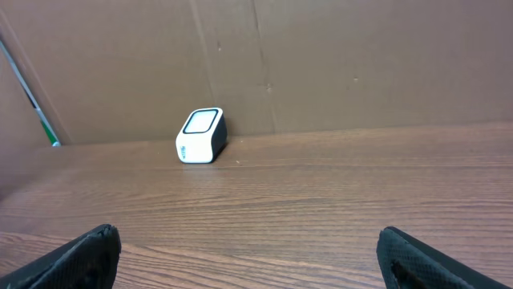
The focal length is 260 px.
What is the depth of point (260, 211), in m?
0.397
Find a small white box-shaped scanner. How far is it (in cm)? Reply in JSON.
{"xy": [202, 136], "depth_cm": 56.4}
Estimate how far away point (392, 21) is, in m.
0.491
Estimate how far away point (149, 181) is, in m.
0.554
